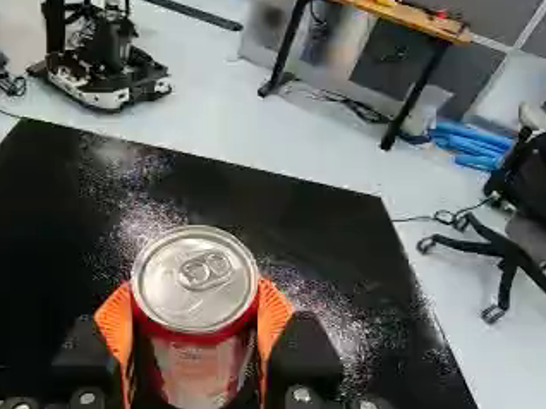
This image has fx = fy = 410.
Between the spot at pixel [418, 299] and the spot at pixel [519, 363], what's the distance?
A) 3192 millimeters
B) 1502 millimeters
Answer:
B
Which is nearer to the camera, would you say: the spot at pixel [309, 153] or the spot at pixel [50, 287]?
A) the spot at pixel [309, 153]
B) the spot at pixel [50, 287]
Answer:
B
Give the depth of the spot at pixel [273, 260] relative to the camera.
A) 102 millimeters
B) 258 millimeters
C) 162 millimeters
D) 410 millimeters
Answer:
D
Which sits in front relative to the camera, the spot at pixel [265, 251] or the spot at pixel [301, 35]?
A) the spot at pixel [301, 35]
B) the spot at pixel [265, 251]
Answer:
B
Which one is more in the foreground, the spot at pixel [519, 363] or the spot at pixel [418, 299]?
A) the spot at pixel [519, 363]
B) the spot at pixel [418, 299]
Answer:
B
